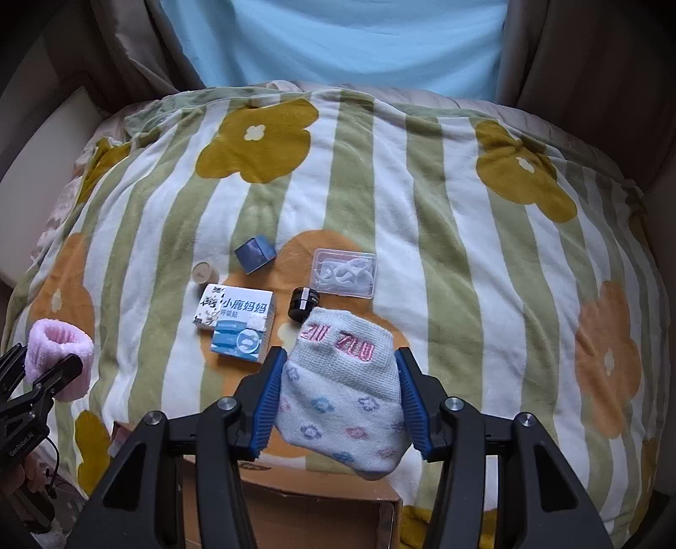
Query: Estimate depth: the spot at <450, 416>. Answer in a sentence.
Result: From the lens, the spot at <450, 416> is about 68 mm away.
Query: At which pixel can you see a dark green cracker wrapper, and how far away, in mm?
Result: I can't spot any dark green cracker wrapper.
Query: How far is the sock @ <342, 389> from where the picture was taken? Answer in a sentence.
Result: The distance from the camera to the sock @ <342, 389> is 92 mm.
